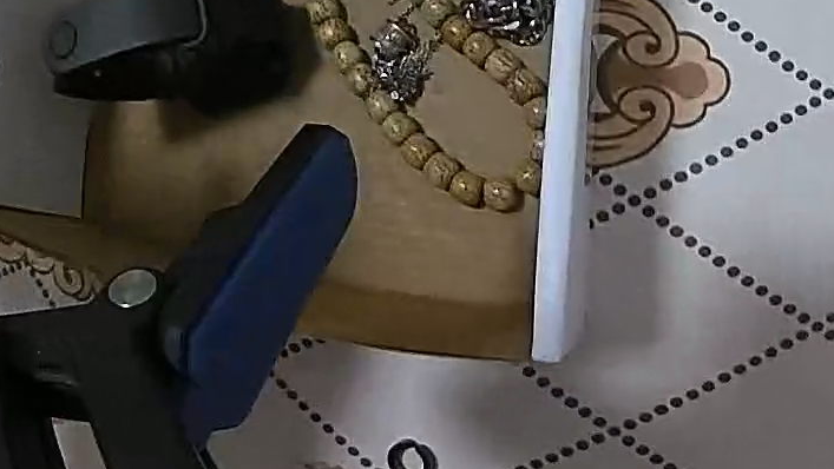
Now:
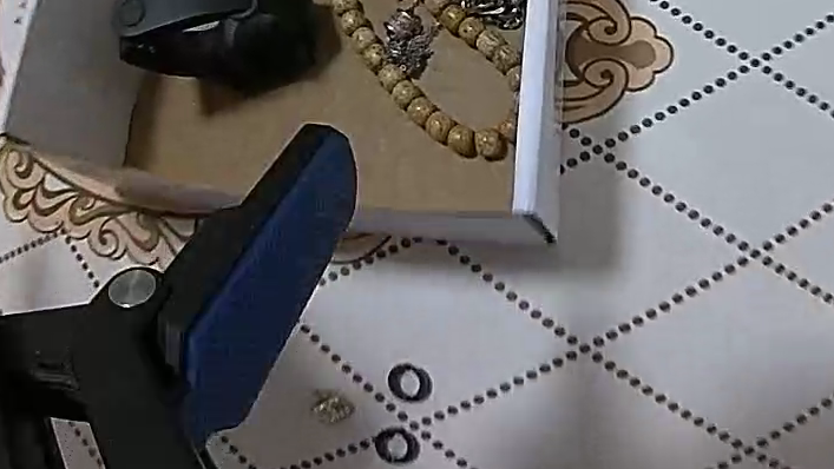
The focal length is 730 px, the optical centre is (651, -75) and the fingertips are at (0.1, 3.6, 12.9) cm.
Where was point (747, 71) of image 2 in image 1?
[819, 104]
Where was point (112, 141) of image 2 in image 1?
[61, 181]
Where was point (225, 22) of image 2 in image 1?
[175, 49]
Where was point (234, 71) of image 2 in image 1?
[198, 91]
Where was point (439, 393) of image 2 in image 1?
out of view
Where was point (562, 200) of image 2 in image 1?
[590, 262]
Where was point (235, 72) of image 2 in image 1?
[199, 92]
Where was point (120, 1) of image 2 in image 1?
[52, 25]
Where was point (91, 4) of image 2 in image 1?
[24, 21]
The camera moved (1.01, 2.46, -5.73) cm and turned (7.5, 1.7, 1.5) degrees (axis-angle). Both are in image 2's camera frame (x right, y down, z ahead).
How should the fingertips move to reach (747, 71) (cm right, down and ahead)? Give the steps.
Same point in image 1: (819, 104)
Lens distortion: small
Without the rotation = (819, 104) rotated by (-7.5, -1.7, -1.5) degrees = (809, 203)
Parallax in y = 203 - 71 = 132 px
Pixels from centre = 203 - (-75) = 278 px
Depth = (focal length * move down - pixels from centre * move ahead) / parallax = (730 * 2.46 - 278 * (-5.73)) / 132 = (1795.8 - (-1592.94)) / 132 = 3388.74 / 132 = 25.7 cm
Right of the camera = (x - centre x) * depth / focal length = (747 - 651) * 25.7 / 730 = 3.4 cm
Down from the camera = (y - centre y) * depth / focal length = (71 - (-75)) * 25.7 / 730 = 5.1 cm
From the fingertips = (right, down, depth) - fingertips = (3.4, 5.1, 25.7) - (0.1, 3.6, 12.9) = (3.3, 1.5, 12.8) cm
Between the fingers? no
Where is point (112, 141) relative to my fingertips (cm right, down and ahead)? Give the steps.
Same point in image 1: (61, 181)
Lens distortion: too large to triangulate
Depth: about 20.9 cm
Right of the camera: about -20.2 cm
Down from the camera: about 8.1 cm
From the fingertips = (right, down, depth) - fingertips = (-20.2, 8.1, 20.9) - (0.1, 3.6, 12.9) = (-20.3, 4.5, 8.0) cm
Between the fingers? no
